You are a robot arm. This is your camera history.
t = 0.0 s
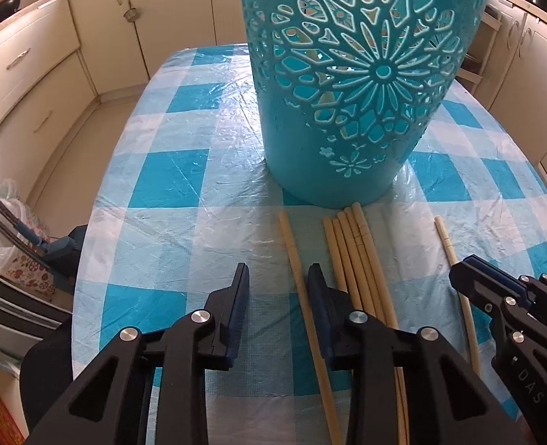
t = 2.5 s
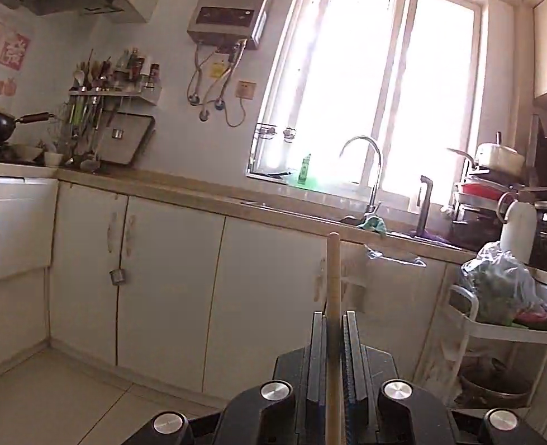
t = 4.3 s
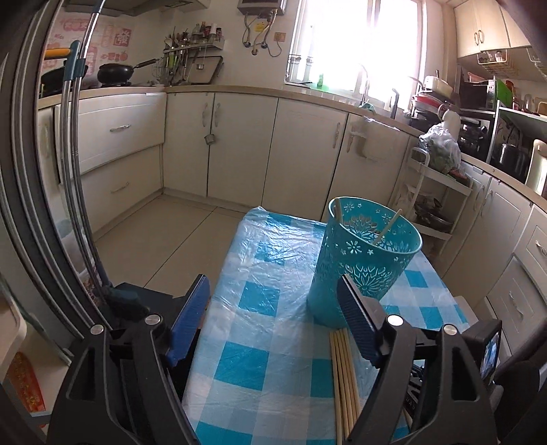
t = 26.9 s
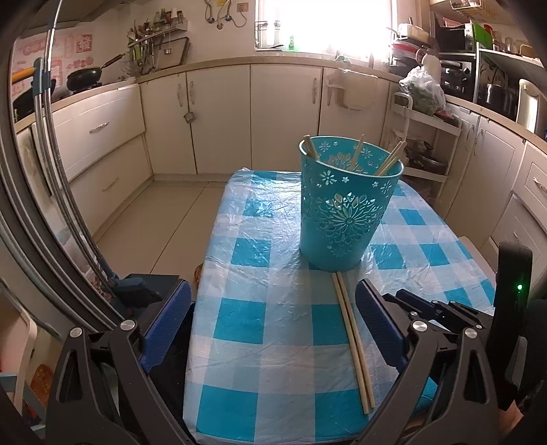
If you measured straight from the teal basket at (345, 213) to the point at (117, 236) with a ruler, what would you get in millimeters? 1171mm
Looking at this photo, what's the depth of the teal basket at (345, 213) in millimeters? 212mm
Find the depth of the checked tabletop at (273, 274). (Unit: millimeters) 283mm
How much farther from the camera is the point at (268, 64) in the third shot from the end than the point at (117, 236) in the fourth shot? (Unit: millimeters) 667mm
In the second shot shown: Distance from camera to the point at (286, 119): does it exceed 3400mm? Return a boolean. false
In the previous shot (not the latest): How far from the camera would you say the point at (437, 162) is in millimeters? 706mm
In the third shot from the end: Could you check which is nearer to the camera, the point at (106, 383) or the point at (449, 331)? the point at (449, 331)
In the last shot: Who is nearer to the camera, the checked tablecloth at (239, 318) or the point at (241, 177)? the checked tablecloth at (239, 318)
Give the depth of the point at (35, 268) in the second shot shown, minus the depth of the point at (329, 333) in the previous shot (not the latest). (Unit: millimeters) 826mm
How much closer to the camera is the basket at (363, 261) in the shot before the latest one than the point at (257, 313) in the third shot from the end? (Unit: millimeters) 902mm
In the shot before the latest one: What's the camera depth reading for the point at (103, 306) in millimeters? 421mm
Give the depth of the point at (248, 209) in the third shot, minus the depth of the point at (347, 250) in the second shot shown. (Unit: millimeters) 282mm
